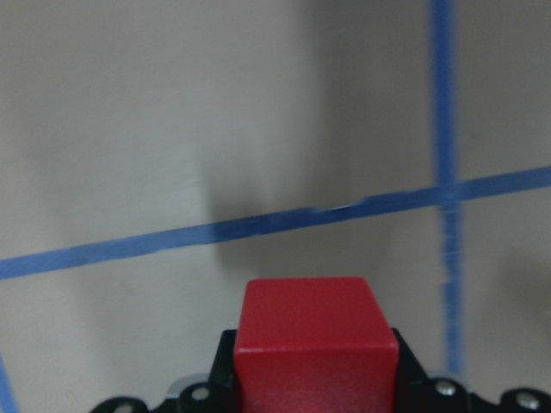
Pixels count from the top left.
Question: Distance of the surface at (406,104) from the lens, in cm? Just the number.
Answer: 18.3

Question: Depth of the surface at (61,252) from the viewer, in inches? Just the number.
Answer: 7.7

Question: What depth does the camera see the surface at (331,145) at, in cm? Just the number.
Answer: 18.7

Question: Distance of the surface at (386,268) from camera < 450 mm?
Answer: Yes.

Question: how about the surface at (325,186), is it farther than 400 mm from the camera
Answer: No.

